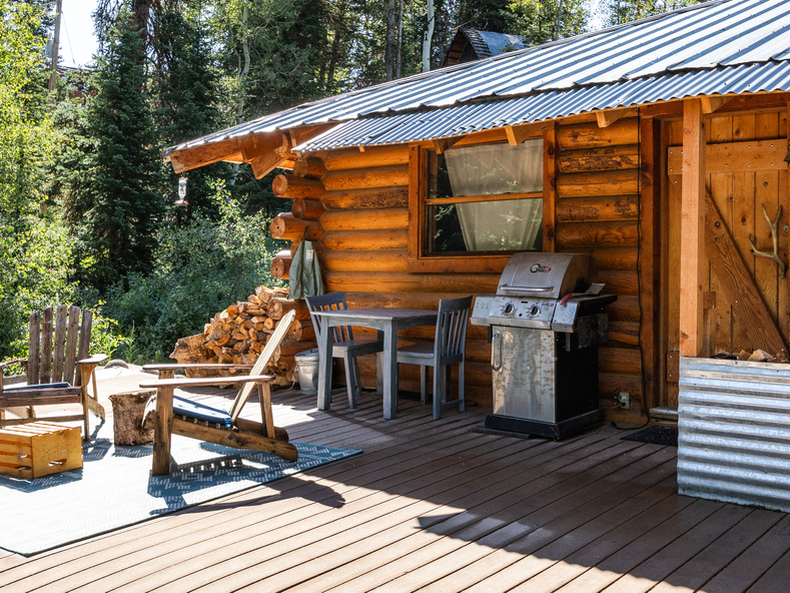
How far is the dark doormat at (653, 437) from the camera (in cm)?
500.4
